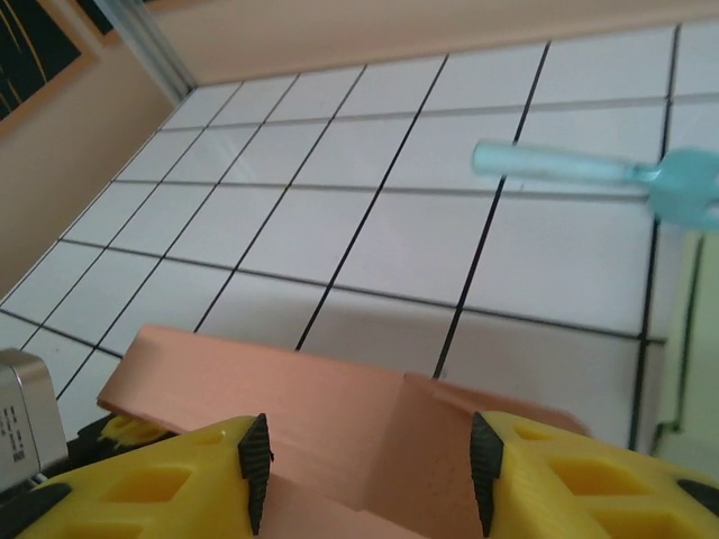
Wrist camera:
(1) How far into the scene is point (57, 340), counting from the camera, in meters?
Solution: 0.412
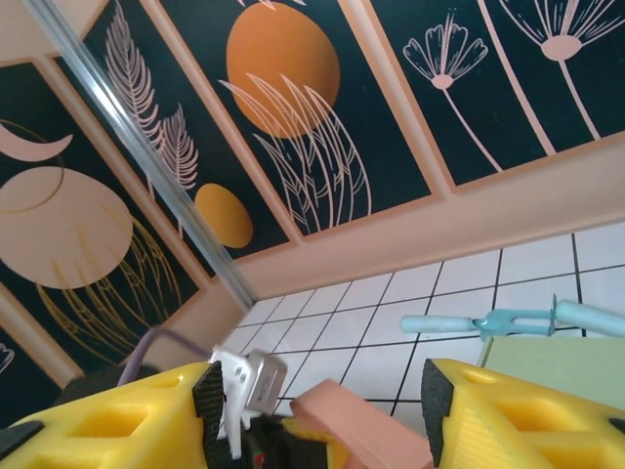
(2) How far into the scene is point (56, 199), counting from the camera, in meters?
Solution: 0.772
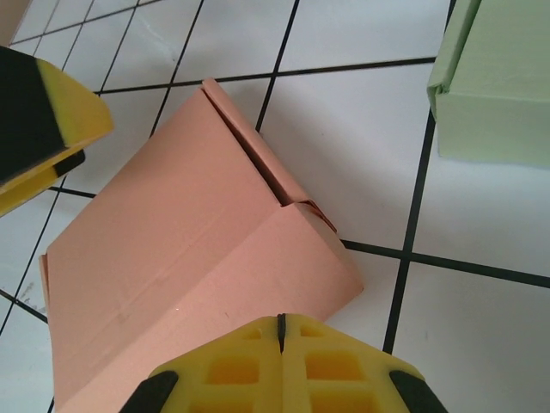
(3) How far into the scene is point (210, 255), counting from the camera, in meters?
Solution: 0.138
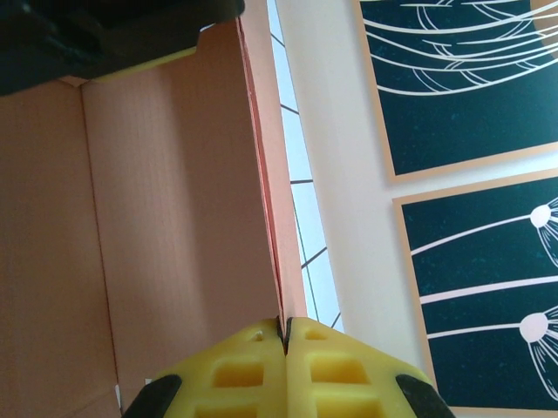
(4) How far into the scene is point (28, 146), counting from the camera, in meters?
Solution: 0.137
